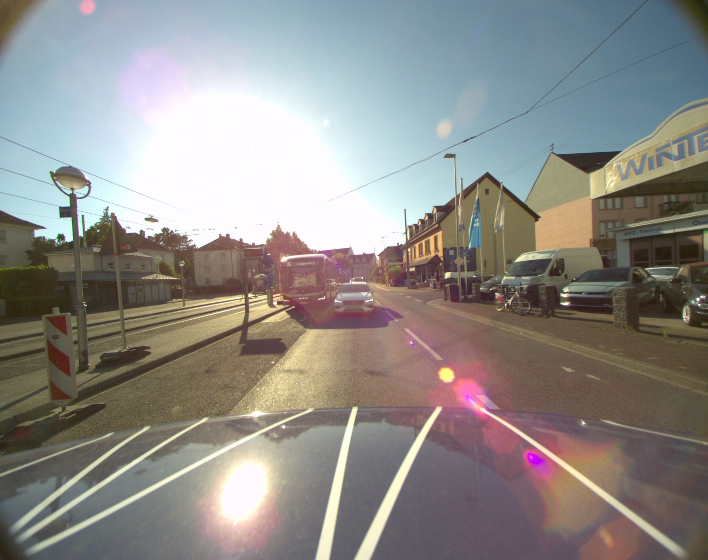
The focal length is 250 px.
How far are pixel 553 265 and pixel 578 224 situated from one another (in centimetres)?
2898

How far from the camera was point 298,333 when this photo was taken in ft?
27.0

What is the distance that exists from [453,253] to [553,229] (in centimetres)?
1788

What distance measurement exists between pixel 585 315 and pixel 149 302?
120 ft

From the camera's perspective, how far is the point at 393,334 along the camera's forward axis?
7512 millimetres

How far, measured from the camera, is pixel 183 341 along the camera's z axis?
7309 millimetres

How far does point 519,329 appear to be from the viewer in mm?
7204

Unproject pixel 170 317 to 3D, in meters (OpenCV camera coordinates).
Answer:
(-10.11, 1.92, 13.63)

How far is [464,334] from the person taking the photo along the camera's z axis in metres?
7.36

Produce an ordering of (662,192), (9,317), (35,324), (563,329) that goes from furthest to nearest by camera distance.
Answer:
(9,317) > (35,324) > (662,192) > (563,329)

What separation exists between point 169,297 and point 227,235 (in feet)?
119

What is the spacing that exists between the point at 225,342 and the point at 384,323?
5.43 m

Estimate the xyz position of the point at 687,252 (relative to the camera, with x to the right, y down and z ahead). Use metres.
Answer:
(22.47, -2.06, 16.81)

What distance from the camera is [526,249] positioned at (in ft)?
95.6

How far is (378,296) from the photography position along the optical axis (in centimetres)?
2260

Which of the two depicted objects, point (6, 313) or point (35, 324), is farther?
point (6, 313)

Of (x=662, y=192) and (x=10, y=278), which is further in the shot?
(x=10, y=278)

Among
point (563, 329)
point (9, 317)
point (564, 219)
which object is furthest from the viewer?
point (564, 219)

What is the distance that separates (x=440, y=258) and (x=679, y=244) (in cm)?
1763

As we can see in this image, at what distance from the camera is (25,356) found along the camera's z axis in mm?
6587

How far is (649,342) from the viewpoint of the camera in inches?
208

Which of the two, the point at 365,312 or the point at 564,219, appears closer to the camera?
the point at 365,312

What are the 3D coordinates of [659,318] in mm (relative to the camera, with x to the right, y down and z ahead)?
(9130, 1064, 7455)
